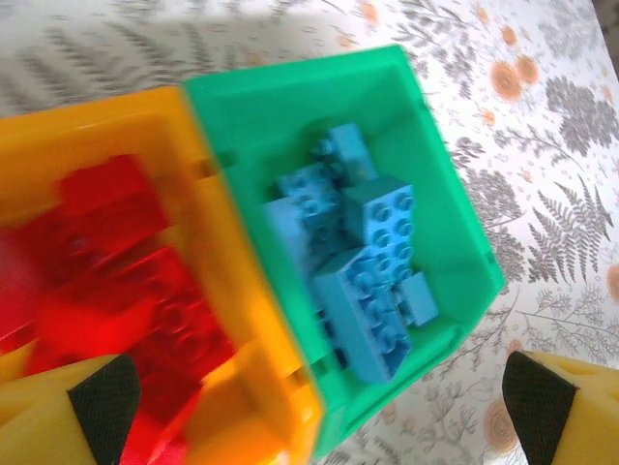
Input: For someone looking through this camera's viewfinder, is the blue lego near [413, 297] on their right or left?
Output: right
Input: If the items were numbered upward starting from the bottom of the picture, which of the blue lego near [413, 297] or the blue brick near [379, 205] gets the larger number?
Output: the blue brick
